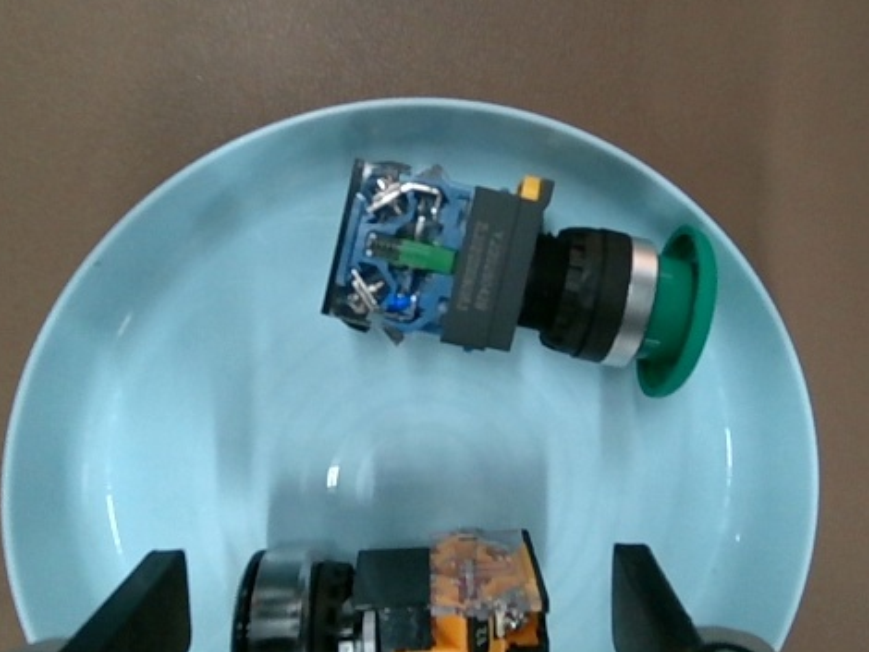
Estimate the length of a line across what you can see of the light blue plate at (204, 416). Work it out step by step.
True size ≈ 17.7 cm
Edge pixels: (13, 412), (810, 412)
Size in the image = 810 - 13 = 797 px
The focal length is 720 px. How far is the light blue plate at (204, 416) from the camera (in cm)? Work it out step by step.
Distance = focal length · true size / size in the image = 720 · 17.7 / 797 = 16.0 cm
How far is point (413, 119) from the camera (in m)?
0.15
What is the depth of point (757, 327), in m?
0.17
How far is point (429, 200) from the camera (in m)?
0.15
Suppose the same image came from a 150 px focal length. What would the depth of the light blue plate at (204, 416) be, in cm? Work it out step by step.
Distance = focal length · true size / size in the image = 150 · 17.7 / 797 = 3.3 cm
